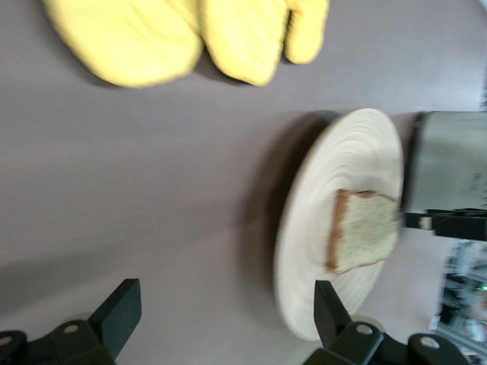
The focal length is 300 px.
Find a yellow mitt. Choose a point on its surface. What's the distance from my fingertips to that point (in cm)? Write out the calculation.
Where the fingertips would meet: pixel (227, 297), depth ≈ 16.4 cm
Yellow mitt: pixel (135, 43), depth ≈ 16.9 cm
Ahead = object depth - fingertip depth = 16.9 - 16.4 = 0.5 cm
Right of the fingertips ≈ -5.3 cm
Down from the fingertips ≈ -14.4 cm
Distance = √(ahead² + right² + down²) = √(0.5² + (-5.3)² + (-14.4)²) = 15.4 cm
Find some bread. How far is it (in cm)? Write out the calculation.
Pixel: (364, 235)
Opposite edges: (359, 266), (370, 191)
Size in pixels = √((370 - 359)² + (266 - 191)²) = 76 px
Real size ≈ 11.4 cm
Distance = focal length · real size / size in pixels = 300 · 11.4 / 76 = 45.0 cm
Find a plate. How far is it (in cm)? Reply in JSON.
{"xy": [355, 156], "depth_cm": 38.4}
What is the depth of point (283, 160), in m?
0.314
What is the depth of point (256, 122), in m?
0.277
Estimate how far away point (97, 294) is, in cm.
20.0
